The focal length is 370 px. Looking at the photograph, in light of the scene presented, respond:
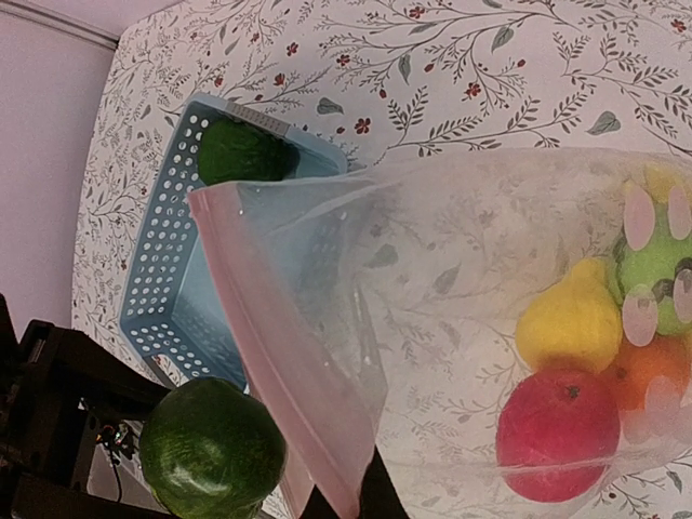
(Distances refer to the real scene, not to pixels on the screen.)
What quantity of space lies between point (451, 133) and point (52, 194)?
765 millimetres

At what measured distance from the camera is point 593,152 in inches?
9.40

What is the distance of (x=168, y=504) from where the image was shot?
0.11 metres

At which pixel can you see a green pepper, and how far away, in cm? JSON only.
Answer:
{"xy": [243, 151], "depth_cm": 31.9}

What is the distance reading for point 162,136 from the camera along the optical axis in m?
0.47

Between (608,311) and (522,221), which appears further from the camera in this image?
(522,221)

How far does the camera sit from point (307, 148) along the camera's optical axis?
0.862ft

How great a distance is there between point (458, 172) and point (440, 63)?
4.19 inches

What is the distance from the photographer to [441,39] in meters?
0.29

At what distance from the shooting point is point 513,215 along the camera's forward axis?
273 millimetres

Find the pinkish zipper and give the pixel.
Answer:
[287, 357]

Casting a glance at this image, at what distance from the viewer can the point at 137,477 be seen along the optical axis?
0.53m

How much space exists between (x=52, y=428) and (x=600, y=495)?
39.8cm

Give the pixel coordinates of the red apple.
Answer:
(557, 433)

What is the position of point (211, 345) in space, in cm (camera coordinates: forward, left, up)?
(42.2, 16.7, -10.7)

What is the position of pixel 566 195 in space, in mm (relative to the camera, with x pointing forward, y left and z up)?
(253, -171, 49)

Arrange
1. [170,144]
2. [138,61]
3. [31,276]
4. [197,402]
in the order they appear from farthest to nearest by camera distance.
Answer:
1. [31,276]
2. [138,61]
3. [170,144]
4. [197,402]

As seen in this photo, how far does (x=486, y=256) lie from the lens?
0.28 meters

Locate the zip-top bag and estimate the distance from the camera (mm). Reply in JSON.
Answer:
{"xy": [454, 281], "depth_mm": 295}

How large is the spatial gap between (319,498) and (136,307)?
1.382 feet

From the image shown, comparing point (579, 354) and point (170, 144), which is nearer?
point (579, 354)
